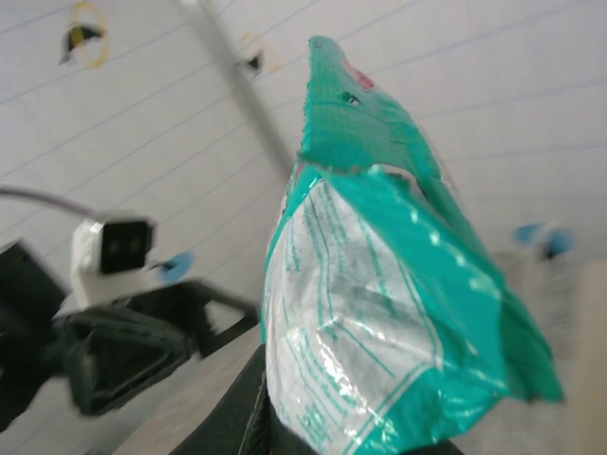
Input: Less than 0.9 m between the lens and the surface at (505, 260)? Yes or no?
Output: Yes
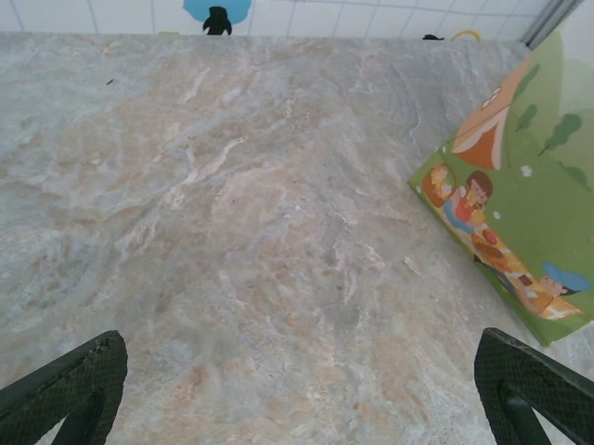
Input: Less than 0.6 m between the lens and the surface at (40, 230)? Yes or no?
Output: Yes
